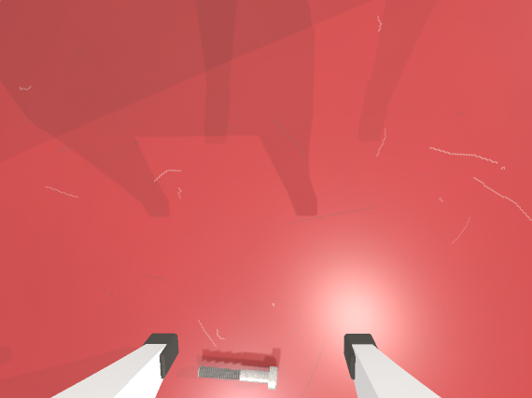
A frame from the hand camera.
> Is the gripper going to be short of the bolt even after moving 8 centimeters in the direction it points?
No
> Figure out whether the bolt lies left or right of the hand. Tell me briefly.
To reach the bolt, the hand has to go left.
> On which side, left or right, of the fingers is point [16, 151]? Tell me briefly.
From the hand's current position, point [16, 151] is to the left.
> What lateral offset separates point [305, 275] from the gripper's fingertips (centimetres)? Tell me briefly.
The left-right offset of point [305, 275] with respect to the end effector is 1.8 centimeters right.
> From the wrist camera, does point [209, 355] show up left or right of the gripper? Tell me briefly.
The lateral correction needed for point [209, 355] is to the left.
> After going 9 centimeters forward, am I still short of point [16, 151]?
No
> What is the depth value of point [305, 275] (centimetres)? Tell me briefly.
From the viewpoint of this photo, point [305, 275] is 18.6 centimeters away.
